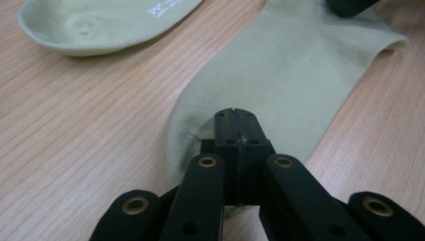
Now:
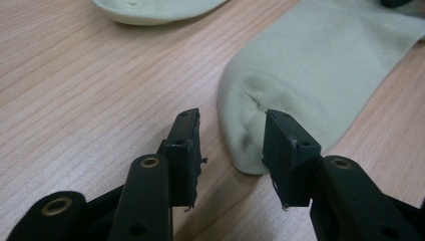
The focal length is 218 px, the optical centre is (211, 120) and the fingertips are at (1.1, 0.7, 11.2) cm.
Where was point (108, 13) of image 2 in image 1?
[54, 49]
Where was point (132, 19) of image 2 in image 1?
[81, 51]
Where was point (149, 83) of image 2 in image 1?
[106, 116]
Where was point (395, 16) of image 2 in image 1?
[354, 28]
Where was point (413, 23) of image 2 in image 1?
[371, 35]
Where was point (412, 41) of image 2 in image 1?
[372, 55]
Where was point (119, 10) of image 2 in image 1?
[67, 43]
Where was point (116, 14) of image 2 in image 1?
[61, 49]
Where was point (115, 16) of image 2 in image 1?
[62, 51]
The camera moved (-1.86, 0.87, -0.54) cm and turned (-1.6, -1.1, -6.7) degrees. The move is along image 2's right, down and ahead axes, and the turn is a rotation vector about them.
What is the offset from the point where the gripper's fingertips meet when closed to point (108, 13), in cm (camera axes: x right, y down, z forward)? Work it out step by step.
Same point in image 1: (54, 49)
Lens distortion: small
With the camera's turn undone = (54, 49) rotated by (1.6, 1.1, 6.7) degrees = (68, 26)
Parallax in x = 68 − 108 = -40 px
Pixels from centre = 68 − 211 = -143 px
Depth = (focal length × move right − pixels from centre × move ahead) / parallax = (218 × (-1.86) − (-143) × (-0.54)) / (-40) = (-405.48 − 77.22) / (-40) = -482.7 / (-40) = 12.1 cm
Right of the camera = (x − centre x) × depth / focal length = (108 − 211) × 12.1 / 218 = -5.7 cm
Down from the camera = (y − centre y) × depth / focal length = (13 − 120) × 12.1 / 218 = -5.9 cm
From the fingertips = (right, down, depth) − fingertips = (-5.7, -5.9, 12.1) − (1.1, 0.7, 11.2) = (-6.8, -6.6, 0.9) cm
Between the fingers? no
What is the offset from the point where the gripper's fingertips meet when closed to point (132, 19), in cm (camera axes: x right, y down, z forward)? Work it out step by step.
Same point in image 1: (81, 51)
Lens distortion: small
With the camera's turn undone = (81, 51) rotated by (1.6, 1.1, 6.7) degrees = (95, 31)
Parallax in x = 95 − 132 = -37 px
Pixels from centre = 95 − 211 = -116 px
Depth = (focal length × move right − pixels from centre × move ahead) / parallax = (218 × (-1.86) − (-116) × (-0.54)) / (-37) = (-405.48 − 62.64) / (-37) = -468.12 / (-37) = 12.7 cm
Right of the camera = (x − centre x) × depth / focal length = (132 − 211) × 12.7 / 218 = -4.6 cm
Down from the camera = (y − centre y) × depth / focal length = (19 − 120) × 12.7 / 218 = -5.9 cm
From the fingertips = (right, down, depth) − fingertips = (-4.6, -5.9, 12.7) − (1.1, 0.7, 11.2) = (-5.7, -6.6, 1.5) cm
Between the fingers? no
